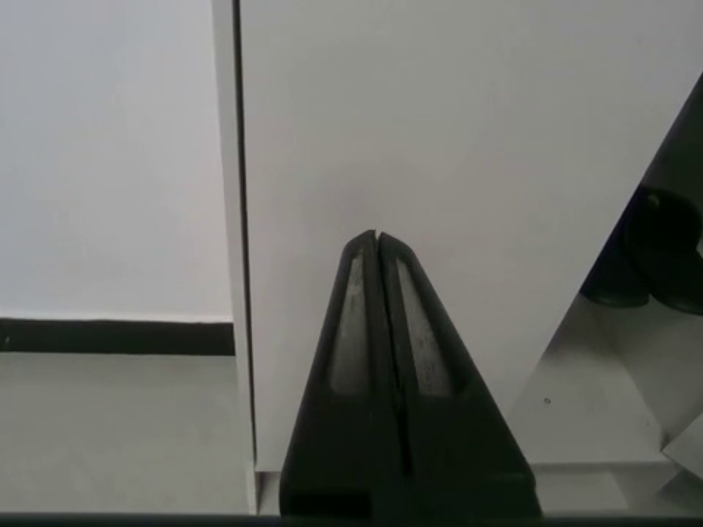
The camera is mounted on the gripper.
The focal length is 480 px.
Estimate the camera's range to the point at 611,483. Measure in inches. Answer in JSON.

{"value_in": 26.8}

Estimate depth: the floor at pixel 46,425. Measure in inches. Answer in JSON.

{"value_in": 25.9}

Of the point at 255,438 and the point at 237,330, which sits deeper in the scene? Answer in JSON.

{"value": "point at 255,438"}

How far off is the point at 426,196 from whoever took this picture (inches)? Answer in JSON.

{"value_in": 11.2}

